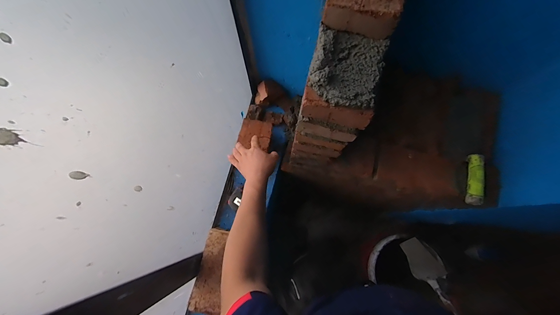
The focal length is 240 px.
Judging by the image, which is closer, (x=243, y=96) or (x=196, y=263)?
(x=196, y=263)

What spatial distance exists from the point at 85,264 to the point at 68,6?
0.271 meters

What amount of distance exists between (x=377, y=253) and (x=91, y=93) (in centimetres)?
113.5

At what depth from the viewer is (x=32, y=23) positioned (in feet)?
0.585

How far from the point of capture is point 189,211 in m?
0.568

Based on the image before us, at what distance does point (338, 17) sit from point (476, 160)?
1.670 feet

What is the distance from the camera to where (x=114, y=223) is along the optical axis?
319mm

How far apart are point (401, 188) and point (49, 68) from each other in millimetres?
741

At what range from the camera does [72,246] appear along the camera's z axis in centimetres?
26.4

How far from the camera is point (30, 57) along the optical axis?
0.182 metres

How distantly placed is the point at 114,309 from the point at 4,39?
14.78 inches

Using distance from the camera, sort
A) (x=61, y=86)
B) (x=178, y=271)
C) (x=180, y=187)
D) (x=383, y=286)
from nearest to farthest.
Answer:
(x=61, y=86)
(x=180, y=187)
(x=178, y=271)
(x=383, y=286)

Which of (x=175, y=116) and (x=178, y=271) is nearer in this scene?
(x=175, y=116)

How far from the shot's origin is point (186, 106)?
17.41 inches

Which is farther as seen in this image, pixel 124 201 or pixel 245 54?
pixel 245 54

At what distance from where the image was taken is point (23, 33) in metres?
0.175

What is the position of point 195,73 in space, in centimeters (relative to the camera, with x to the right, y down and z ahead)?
(-15.0, -14.9, 43.3)

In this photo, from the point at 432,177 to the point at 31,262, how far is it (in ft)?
2.529

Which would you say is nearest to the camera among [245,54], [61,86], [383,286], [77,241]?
[61,86]

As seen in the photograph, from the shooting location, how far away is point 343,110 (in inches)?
13.77

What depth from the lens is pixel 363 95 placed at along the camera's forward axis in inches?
13.31

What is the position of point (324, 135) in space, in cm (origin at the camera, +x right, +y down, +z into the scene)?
(8.3, -4.0, 45.2)

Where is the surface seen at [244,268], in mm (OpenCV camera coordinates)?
(-57, 179, 393)
